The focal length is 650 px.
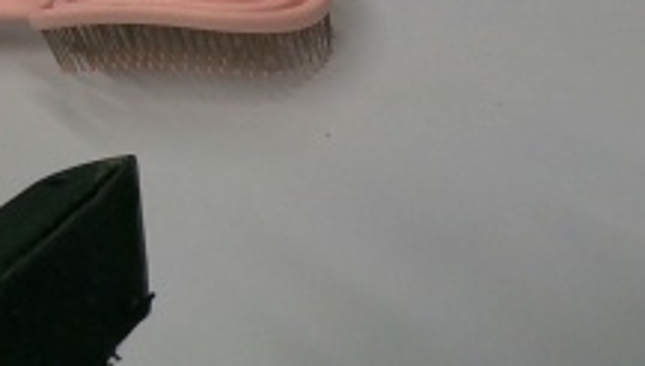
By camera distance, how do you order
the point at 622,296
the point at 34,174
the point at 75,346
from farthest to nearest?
the point at 34,174
the point at 622,296
the point at 75,346

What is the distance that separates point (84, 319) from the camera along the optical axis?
75mm

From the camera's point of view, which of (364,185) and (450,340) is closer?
(450,340)

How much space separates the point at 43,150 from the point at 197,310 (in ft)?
0.330

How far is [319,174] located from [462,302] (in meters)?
0.066

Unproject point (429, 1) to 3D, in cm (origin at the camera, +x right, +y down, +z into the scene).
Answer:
(4.5, -7.6, 26.4)

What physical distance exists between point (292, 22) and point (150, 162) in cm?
7.0

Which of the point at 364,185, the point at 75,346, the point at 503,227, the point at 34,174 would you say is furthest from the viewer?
the point at 34,174

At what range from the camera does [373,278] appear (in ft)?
0.610

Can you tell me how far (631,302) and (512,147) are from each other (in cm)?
6.3

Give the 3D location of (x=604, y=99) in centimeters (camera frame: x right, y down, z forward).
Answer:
(9.6, -2.8, 21.0)

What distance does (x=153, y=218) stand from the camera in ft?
0.712

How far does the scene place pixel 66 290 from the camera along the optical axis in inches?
2.82

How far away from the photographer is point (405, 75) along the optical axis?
9.34 inches

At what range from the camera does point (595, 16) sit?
0.781 ft

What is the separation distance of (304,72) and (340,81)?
0.016m

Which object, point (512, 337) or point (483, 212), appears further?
point (483, 212)

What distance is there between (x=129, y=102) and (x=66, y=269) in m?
0.197

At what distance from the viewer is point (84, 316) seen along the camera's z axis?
75 mm

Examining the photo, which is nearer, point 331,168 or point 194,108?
point 331,168

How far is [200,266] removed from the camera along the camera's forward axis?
0.201m

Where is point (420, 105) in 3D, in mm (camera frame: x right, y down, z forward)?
(35, -27, 226)

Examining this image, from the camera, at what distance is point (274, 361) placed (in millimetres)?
177
